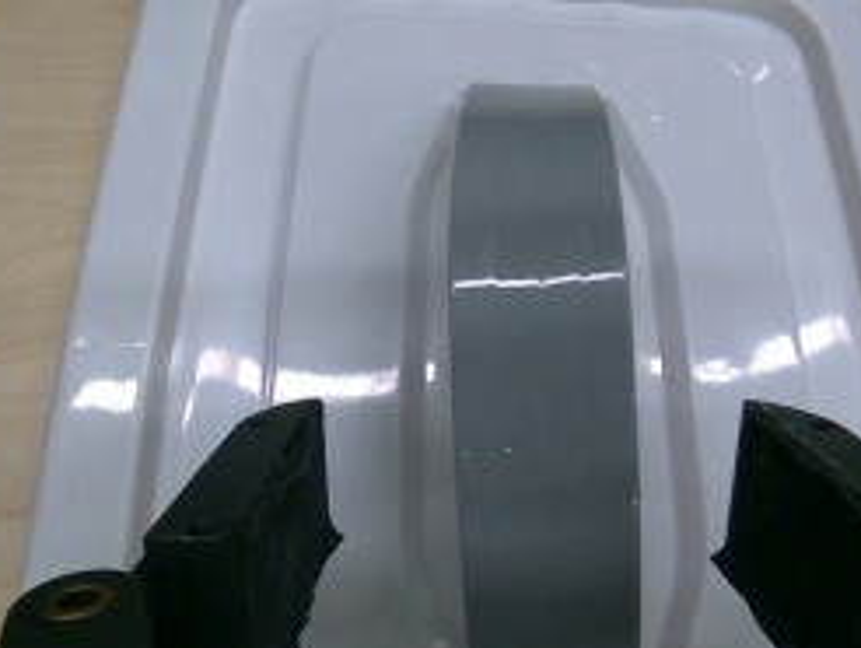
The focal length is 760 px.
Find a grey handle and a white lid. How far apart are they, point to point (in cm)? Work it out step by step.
Grey handle: at (540, 383), depth ≈ 10.1 cm
White lid: at (162, 264), depth ≈ 14.3 cm
Difference across the image ≈ 7.2 cm
Depth difference = 14.3 - 10.1 = 4.2 cm
Straight-line distance = sqrt(difference across the image^2 + depth difference^2) = sqrt(7.2^2 + 4.2^2) = 8.3 cm
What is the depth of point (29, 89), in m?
0.16
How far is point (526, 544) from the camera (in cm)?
10.2
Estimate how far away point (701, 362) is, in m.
0.15
